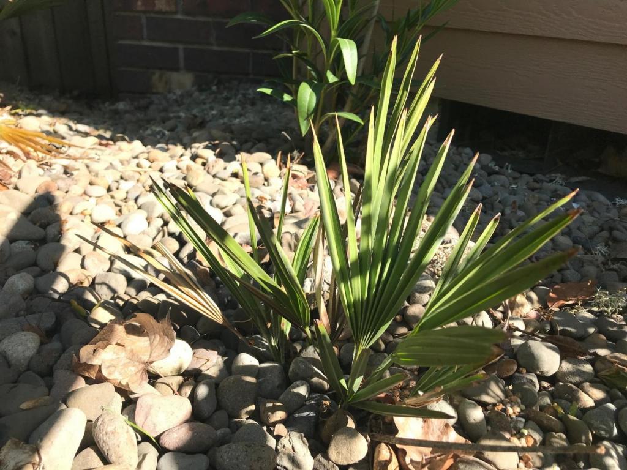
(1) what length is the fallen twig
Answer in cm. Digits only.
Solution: 25.1
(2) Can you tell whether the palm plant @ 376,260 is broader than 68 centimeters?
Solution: Nope.
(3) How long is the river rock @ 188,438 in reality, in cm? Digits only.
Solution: 7.4
